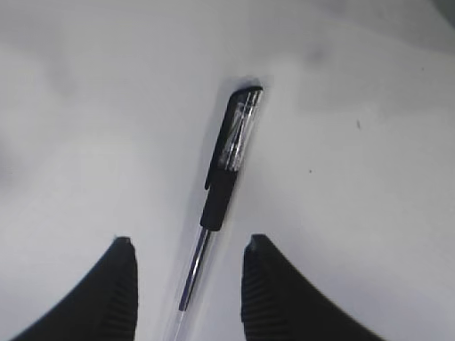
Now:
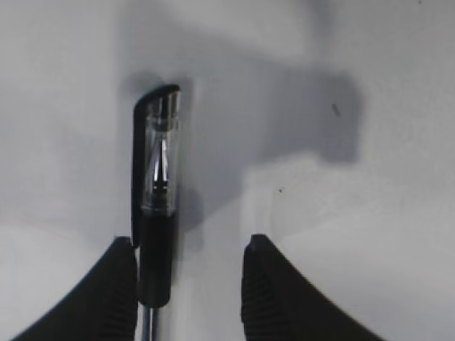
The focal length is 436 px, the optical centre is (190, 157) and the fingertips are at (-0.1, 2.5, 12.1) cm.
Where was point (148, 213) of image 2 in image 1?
[222, 164]
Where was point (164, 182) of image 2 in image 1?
[238, 146]
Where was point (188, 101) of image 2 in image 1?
[265, 98]
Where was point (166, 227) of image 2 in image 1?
[231, 177]
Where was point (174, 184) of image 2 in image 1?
[243, 150]
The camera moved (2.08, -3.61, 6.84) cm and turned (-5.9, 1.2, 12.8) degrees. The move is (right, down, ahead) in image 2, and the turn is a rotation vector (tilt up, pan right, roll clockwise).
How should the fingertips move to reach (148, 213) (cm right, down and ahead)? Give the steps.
Same point in image 1: (222, 164)
Lens distortion: small
Corrected for the turn = (222, 164) rotated by (5.9, -1.2, -12.8) degrees = (209, 113)
Disparity in y = 113 − 213 = -100 px
Pixels from centre = 113 − 157 = -44 px
Depth = (focal length × move down − pixels from centre × move ahead) / disparity = (436 × (-3.61) − (-44) × 6.84) / (-100) = (-1573.96 − (-300.96)) / (-100) = -1273 / (-100) = 12.7 cm
Right of the camera = (x − centre x) × depth / focal length = (148 − 190) × 12.7 / 436 = -1.2 cm
Down from the camera = (y − centre y) × depth / focal length = (213 − 157) × 12.7 / 436 = 1.6 cm
Offset = (right, down, depth) − fingertips = (-1.2, 1.6, 12.7) − (-0.1, 2.5, 12.1) = (-1.1, -0.9, 0.6) cm
Between the fingers? maybe
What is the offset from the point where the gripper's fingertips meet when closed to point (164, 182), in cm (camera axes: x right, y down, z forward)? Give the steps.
Same point in image 1: (238, 146)
Lens distortion: small
Corrected for the turn = (238, 146) rotated by (5.9, -1.2, -12.8) degrees = (221, 92)
Disparity in y = 92 − 182 = -90 px
Pixels from centre = 92 − 157 = -65 px
Depth = (focal length × move down − pixels from centre × move ahead) / disparity = (436 × (-3.61) − (-65) × 6.84) / (-90) = (-1573.96 − (-444.6)) / (-90) = -1129.36 / (-90) = 12.5 cm
Right of the camera = (x − centre x) × depth / focal length = (164 − 190) × 12.5 / 436 = -0.7 cm
Down from the camera = (y − centre y) × depth / focal length = (182 − 157) × 12.5 / 436 = 0.7 cm
Offset = (right, down, depth) − fingertips = (-0.7, 0.7, 12.5) − (-0.1, 2.5, 12.1) = (-0.6, -1.8, 0.4) cm
Between the fingers? maybe
